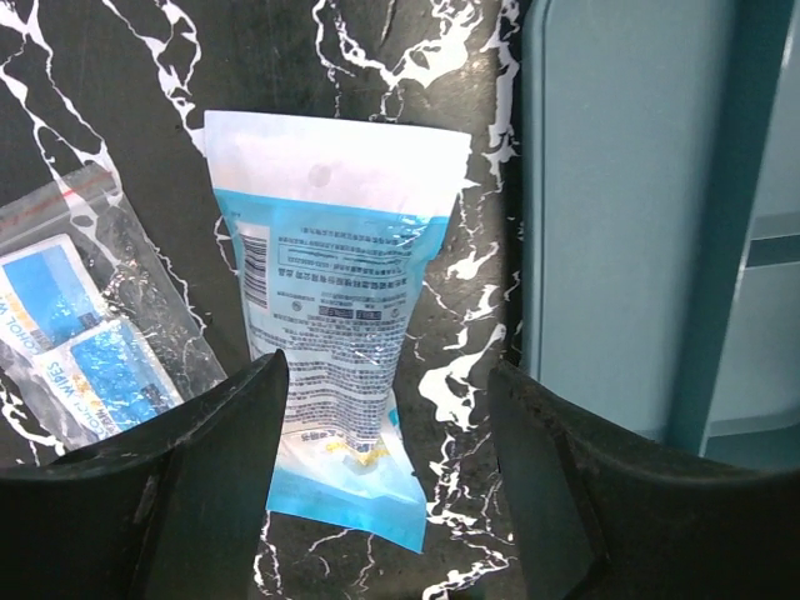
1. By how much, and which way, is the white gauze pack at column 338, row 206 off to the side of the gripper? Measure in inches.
0.6 left
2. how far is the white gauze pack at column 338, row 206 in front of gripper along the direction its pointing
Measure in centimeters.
4.5
